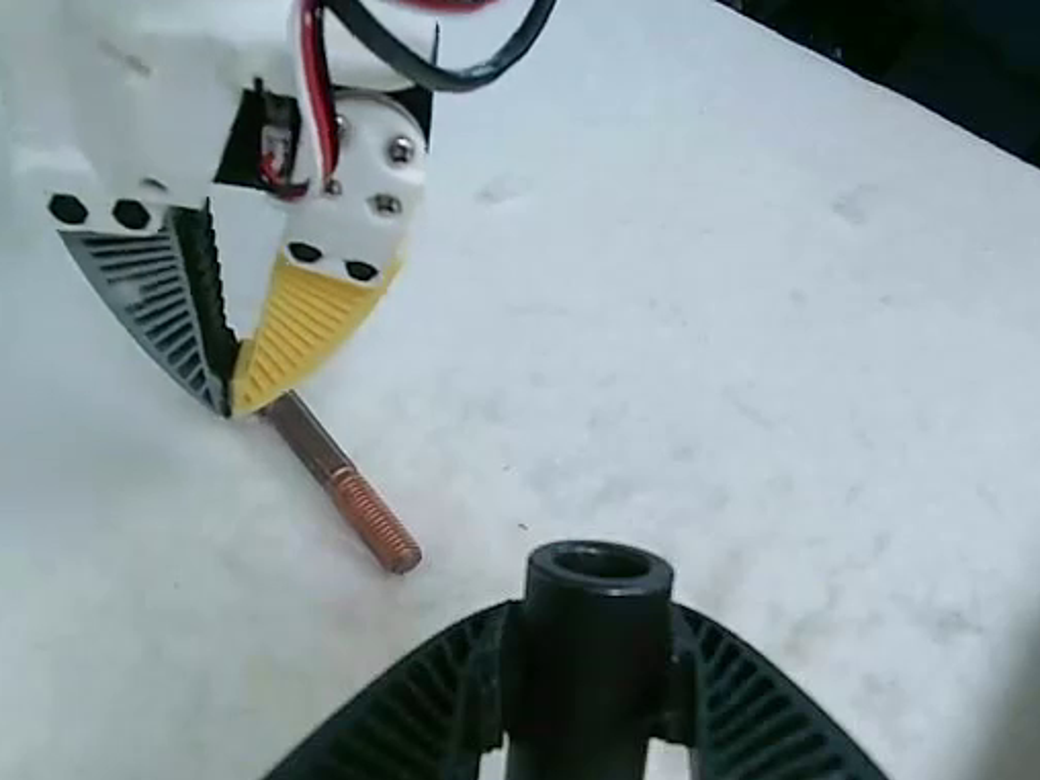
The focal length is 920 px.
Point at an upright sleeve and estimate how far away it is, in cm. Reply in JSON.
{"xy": [584, 717], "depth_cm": 12.1}
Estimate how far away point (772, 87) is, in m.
0.428
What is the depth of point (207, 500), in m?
0.233
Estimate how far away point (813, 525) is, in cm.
26.5
